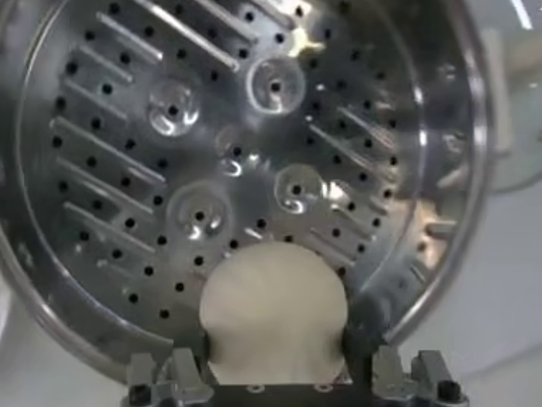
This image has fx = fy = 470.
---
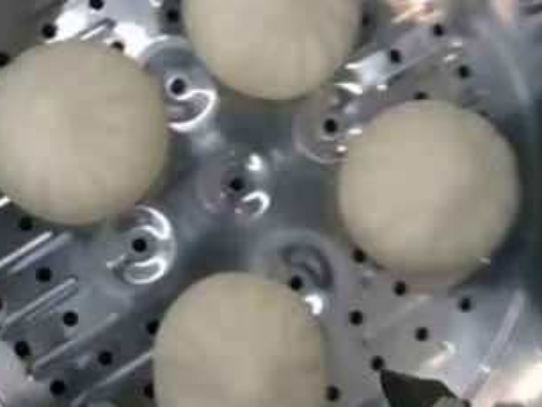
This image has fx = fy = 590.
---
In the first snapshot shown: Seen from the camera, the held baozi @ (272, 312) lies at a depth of 0.229 m.
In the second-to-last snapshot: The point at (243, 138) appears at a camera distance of 0.331 m.
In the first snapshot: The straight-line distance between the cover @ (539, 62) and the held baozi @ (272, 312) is 0.412 m.
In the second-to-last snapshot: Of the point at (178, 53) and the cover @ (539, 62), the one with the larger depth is the cover @ (539, 62).
